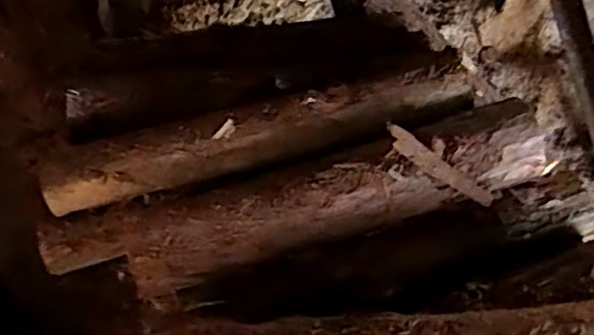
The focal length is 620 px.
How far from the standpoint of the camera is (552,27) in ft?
3.857

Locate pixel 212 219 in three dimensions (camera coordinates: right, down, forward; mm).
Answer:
(-87, 53, 638)

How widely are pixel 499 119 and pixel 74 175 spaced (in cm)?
47.0

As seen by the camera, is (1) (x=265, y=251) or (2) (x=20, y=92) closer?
(1) (x=265, y=251)

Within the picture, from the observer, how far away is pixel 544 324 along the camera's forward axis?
547mm

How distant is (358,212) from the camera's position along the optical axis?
65.1 cm

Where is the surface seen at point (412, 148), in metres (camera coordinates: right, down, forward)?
(0.120, -0.020, 0.647)

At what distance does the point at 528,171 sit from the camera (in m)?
0.670

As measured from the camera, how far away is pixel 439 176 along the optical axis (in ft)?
2.128

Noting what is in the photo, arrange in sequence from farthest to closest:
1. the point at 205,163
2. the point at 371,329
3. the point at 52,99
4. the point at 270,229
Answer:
the point at 52,99, the point at 205,163, the point at 270,229, the point at 371,329

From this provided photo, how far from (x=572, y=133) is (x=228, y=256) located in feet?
2.577

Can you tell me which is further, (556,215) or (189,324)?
(556,215)

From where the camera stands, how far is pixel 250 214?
636 millimetres

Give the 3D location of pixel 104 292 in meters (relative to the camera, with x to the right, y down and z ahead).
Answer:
(-0.337, 0.220, 1.090)

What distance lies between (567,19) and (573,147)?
0.790ft

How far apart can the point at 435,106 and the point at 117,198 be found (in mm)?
376

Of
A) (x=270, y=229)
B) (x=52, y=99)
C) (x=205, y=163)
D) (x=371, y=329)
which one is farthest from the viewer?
(x=52, y=99)

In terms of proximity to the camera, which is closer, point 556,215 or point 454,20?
point 556,215

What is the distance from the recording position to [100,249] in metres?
0.706

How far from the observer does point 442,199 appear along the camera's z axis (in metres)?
0.660

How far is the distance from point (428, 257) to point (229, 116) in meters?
0.270

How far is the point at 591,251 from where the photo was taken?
0.660m

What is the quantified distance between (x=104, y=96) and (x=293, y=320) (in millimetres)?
366
